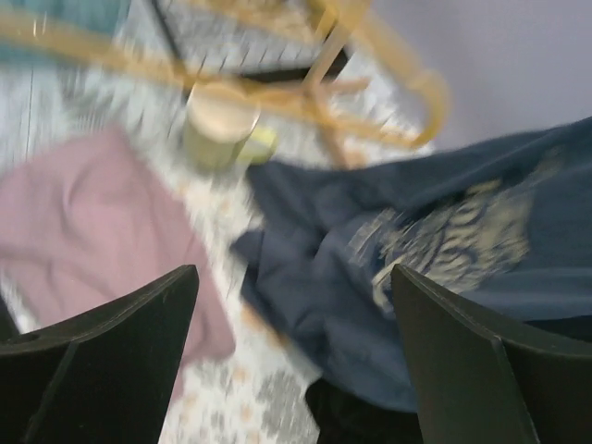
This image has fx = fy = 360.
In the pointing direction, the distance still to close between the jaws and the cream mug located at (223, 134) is 26.8 centimeters.
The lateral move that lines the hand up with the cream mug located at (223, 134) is 8.4 centimeters to the left.
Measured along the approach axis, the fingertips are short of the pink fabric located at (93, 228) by 16.7 centimeters.
